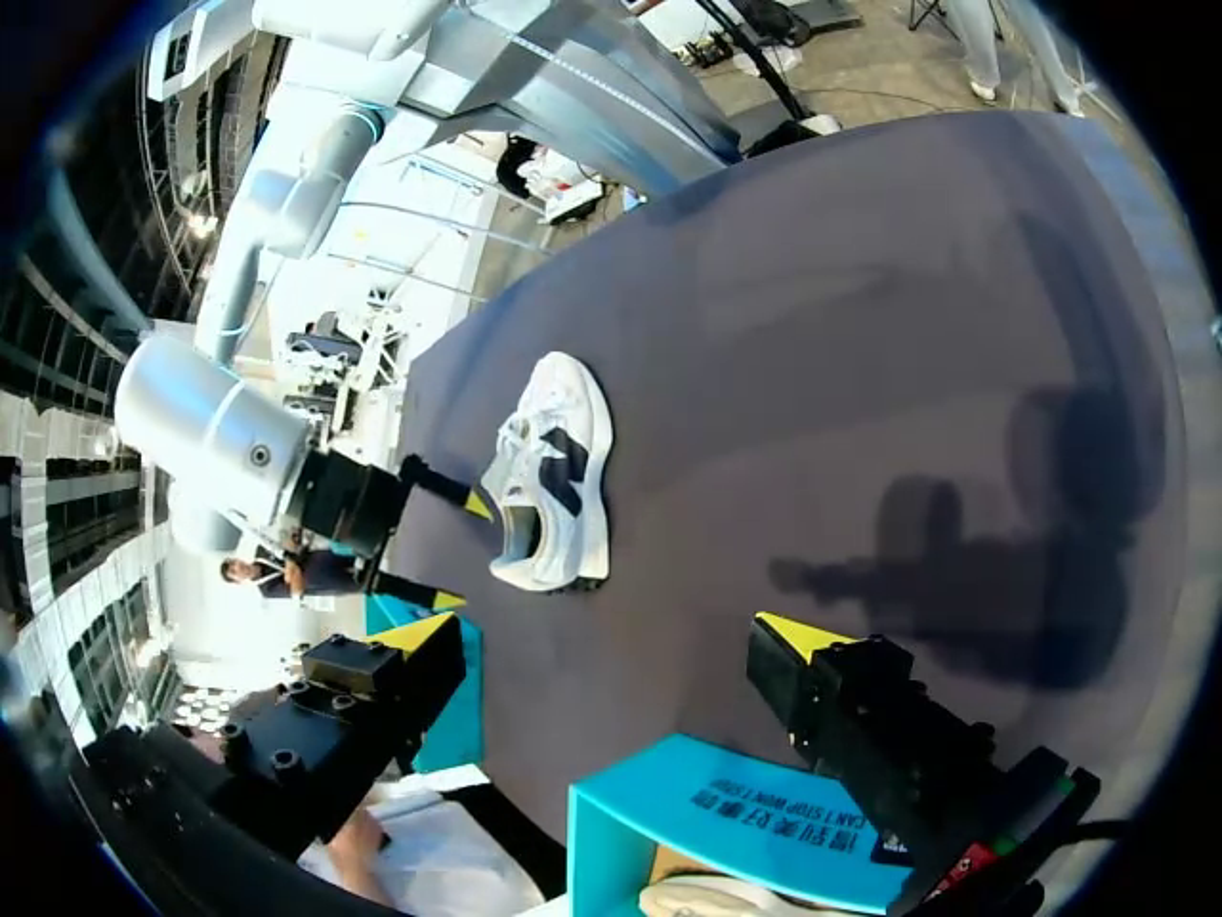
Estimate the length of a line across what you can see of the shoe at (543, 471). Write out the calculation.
Real span ≈ 13.0 cm
Edge pixels: (488, 470), (602, 473)
Span in the image = √((602 − 488)² + (473 − 470)²) = 114 px
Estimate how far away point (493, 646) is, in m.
0.61
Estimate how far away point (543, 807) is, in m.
0.47
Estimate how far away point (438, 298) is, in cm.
306.7
